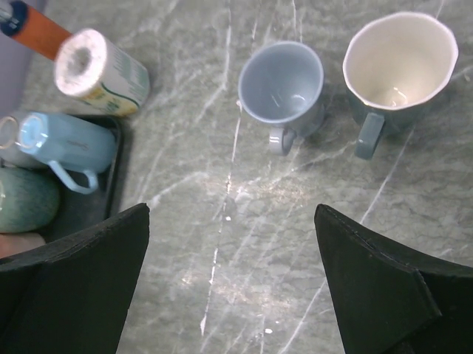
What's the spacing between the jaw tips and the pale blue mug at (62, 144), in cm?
35.3 centimetres
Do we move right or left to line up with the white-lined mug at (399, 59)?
right
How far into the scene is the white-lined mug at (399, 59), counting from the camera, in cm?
27.9 centimetres
